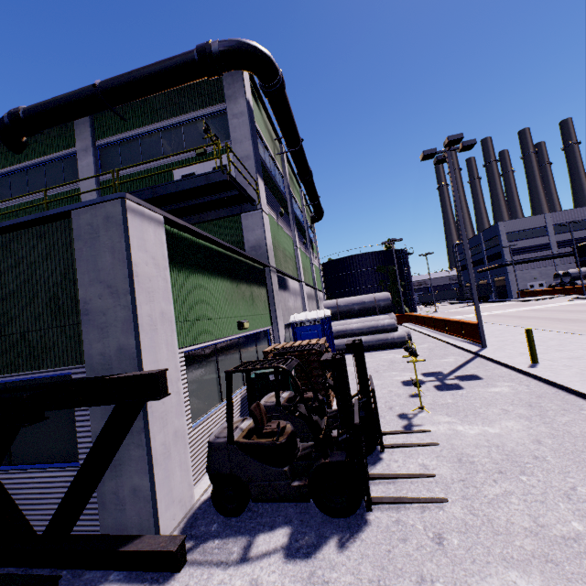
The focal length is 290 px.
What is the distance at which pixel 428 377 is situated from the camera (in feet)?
34.9

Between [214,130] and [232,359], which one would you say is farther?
[214,130]

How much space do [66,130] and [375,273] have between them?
46.6 metres

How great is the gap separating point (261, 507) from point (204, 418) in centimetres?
217

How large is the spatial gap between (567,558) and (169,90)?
17534mm

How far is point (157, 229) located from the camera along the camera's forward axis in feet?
16.9

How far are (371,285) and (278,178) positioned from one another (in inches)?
1465

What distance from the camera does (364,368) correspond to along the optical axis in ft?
20.0

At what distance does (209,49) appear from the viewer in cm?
1159

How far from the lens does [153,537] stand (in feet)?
12.8

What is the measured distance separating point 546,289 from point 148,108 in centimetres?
5875

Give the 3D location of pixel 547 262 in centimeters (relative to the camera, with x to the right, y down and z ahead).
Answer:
(4810, -581, 5547)

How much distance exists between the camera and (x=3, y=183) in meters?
15.8

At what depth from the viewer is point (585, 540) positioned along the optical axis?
3279 millimetres

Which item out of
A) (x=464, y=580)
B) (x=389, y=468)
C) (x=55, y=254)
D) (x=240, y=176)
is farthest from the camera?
(x=240, y=176)

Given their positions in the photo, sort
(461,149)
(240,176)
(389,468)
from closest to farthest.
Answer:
1. (389,468)
2. (240,176)
3. (461,149)

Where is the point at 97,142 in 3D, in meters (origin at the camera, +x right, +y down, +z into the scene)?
(-9.69, -7.47, 14.52)

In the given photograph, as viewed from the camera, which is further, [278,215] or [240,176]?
[278,215]

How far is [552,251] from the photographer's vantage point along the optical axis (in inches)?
2173

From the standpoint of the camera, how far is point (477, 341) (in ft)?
49.3

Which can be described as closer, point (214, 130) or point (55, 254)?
point (55, 254)

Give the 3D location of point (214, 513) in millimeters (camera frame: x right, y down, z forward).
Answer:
(-1253, 3526, 4691)

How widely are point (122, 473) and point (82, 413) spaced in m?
1.19
